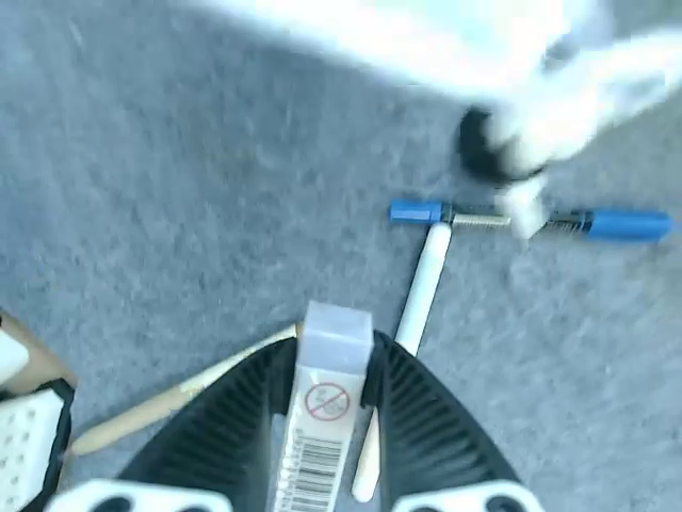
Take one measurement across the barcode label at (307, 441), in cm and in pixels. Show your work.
Real span: about 1.7 cm
Endpoints: (285, 437), (348, 449)
Apparent span = sqrt((348 - 285)^2 + (449 - 437)^2) = 64 px
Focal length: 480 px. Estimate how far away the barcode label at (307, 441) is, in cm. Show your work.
Depth = focal length * real span / apparent span = 480 * 1.7 / 64 = 12.8 cm
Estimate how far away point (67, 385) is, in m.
0.247
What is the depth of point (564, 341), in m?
0.252
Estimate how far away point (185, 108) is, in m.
0.242
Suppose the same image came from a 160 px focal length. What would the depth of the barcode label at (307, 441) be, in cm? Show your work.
Depth = focal length * real span / apparent span = 160 * 1.7 / 64 = 4.2 cm
